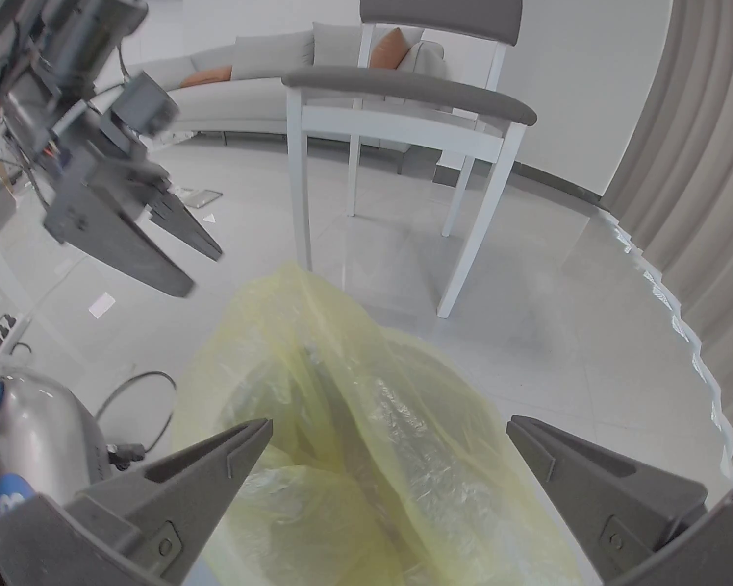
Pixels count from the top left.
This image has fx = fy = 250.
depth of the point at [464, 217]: 37.5 inches.
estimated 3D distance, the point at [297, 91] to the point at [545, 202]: 59.7 inches.
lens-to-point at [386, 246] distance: 30.1 inches.
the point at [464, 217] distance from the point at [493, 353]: 25.0 inches.
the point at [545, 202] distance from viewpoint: 49.4 inches.
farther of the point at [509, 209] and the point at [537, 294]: The point at [509, 209].
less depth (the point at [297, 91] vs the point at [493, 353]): The point at [297, 91].
